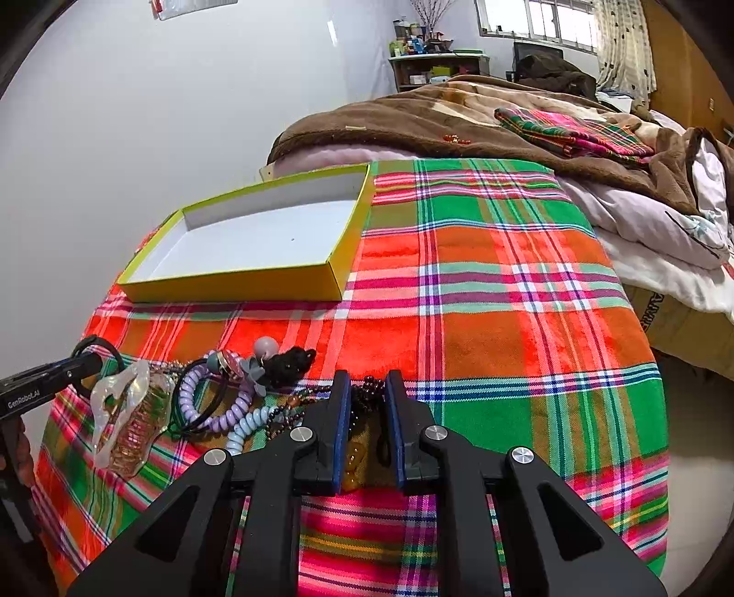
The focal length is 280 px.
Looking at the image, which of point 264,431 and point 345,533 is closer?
point 345,533

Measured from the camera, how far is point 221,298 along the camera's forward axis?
0.202m

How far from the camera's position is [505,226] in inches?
7.89

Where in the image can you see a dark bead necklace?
(367, 404)

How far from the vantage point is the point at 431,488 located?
0.064 m

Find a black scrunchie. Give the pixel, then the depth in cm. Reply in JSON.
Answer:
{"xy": [291, 363], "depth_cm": 14.3}

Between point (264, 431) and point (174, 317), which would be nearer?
point (264, 431)

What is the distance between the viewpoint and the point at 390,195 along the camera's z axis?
266 millimetres

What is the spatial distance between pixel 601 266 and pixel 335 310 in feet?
0.652

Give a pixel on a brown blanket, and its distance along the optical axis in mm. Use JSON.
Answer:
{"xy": [435, 120], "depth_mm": 492}

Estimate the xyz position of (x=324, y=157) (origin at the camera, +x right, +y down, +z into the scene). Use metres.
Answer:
(-0.074, -0.269, 0.452)

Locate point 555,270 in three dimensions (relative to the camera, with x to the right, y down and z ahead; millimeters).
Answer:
(131, -26, 161)

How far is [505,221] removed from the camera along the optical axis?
205 millimetres

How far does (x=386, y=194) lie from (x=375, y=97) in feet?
6.300

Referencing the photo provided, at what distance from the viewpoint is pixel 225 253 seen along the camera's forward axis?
25.9 centimetres

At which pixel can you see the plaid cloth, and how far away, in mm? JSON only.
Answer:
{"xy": [505, 322], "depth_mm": 144}

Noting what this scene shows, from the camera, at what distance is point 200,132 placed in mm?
787

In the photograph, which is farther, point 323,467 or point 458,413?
point 458,413

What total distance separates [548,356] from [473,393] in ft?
0.156

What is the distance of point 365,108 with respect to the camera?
19.71 inches

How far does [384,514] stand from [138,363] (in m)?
0.171
